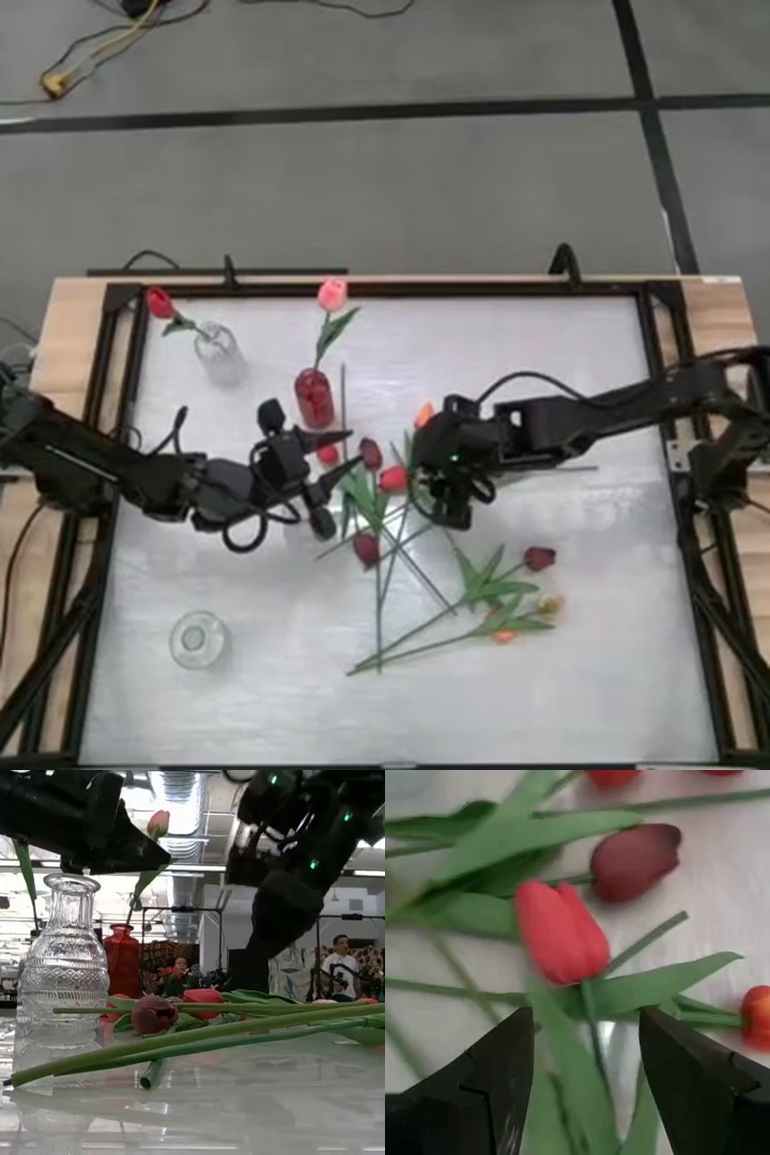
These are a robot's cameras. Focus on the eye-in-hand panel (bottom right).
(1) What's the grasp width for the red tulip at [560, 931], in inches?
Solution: Around 1.2 inches, I'd say.
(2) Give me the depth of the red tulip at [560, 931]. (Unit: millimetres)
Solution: It's about 141 millimetres away.
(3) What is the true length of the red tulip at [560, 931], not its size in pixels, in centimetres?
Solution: Around 4.8 centimetres, longest side.
